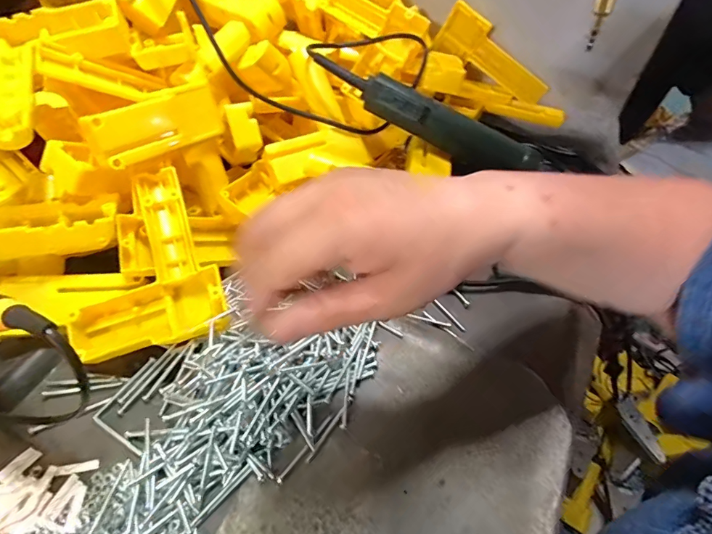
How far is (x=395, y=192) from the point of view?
7.11 inches

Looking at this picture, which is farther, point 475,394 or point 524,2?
point 524,2

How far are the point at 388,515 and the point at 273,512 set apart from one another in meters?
0.077

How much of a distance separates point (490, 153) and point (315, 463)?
1.050 ft

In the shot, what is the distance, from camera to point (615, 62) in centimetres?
46.0

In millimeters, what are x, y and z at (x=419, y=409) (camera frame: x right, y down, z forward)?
(51, 113, 338)

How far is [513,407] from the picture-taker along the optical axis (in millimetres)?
339

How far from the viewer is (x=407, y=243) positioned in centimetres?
17.3

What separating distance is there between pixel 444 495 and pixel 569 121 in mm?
468

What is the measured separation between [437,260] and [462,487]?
8.25 inches

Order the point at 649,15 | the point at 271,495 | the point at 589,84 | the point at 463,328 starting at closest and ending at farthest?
the point at 271,495
the point at 463,328
the point at 649,15
the point at 589,84

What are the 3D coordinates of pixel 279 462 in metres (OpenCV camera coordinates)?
(-0.054, 0.139, 0.309)

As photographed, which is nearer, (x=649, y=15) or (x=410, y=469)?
(x=410, y=469)

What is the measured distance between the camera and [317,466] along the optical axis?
12.13 inches

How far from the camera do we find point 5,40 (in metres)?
0.376

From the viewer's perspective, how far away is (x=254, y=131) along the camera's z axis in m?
0.395

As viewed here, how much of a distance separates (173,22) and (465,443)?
0.457 meters

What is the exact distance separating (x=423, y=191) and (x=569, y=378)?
290 millimetres

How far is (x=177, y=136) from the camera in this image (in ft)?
1.209

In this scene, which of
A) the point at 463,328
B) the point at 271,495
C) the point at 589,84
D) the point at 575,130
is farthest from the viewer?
the point at 575,130

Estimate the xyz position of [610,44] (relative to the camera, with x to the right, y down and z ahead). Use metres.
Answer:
(0.290, -0.253, 0.456)

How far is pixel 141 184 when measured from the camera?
1.202 feet

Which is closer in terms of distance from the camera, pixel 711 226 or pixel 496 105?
pixel 711 226
